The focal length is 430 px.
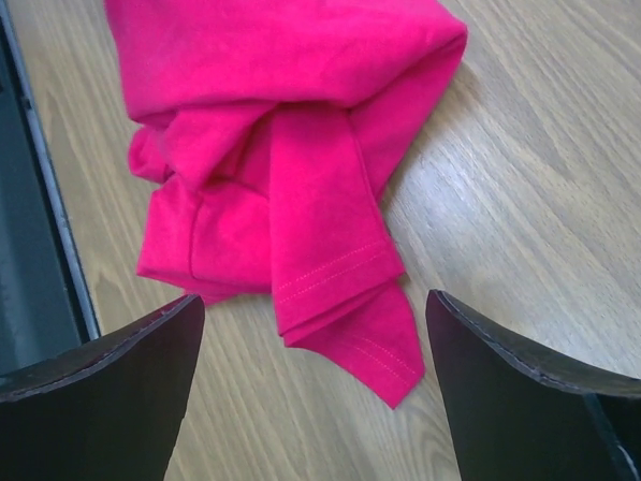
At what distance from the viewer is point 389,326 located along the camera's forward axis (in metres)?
0.232

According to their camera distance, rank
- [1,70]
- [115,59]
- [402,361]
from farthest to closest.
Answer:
[1,70] > [115,59] > [402,361]

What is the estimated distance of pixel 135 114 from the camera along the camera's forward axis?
237 millimetres

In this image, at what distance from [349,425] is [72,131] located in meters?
0.330

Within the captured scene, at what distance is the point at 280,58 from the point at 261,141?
0.045 metres

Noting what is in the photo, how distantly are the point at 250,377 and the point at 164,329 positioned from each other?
6.42 inches

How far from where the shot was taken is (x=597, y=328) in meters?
0.204

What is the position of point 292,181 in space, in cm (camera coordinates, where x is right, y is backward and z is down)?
(-1.4, -21.8, -3.0)

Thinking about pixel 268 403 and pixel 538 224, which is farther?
pixel 268 403

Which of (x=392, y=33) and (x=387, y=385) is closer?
(x=392, y=33)

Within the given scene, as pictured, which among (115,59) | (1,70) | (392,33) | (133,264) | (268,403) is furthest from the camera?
(1,70)

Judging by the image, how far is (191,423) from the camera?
276 millimetres

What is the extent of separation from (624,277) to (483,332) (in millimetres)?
149

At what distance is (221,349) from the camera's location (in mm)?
278

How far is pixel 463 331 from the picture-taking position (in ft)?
0.361

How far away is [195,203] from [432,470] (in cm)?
19.3

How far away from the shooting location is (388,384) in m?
0.231

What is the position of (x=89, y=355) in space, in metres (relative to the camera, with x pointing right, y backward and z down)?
(-0.049, -0.091, 0.025)

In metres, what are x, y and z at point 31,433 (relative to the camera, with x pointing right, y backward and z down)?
(-0.045, -0.065, 0.030)

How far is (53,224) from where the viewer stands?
0.355 metres

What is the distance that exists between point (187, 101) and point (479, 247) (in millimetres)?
170

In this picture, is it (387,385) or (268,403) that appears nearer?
(387,385)

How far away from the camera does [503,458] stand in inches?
3.35
